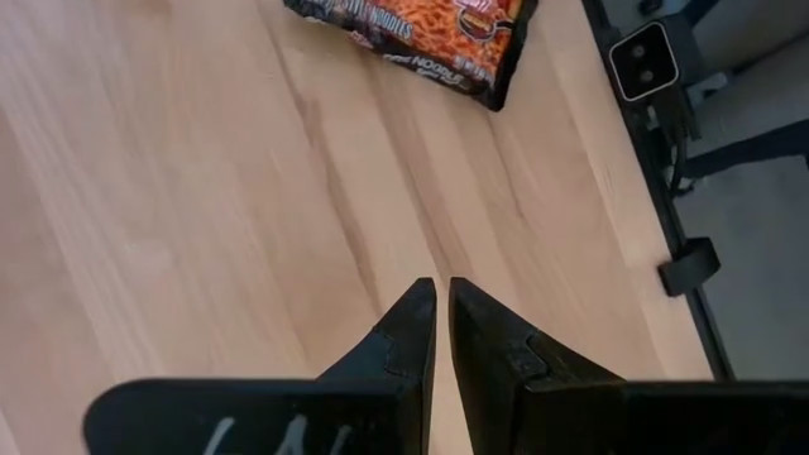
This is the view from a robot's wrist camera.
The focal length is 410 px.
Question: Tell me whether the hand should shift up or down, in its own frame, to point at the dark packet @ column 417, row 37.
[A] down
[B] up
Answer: [B] up

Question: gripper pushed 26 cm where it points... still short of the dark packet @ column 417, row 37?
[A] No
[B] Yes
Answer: [A] No

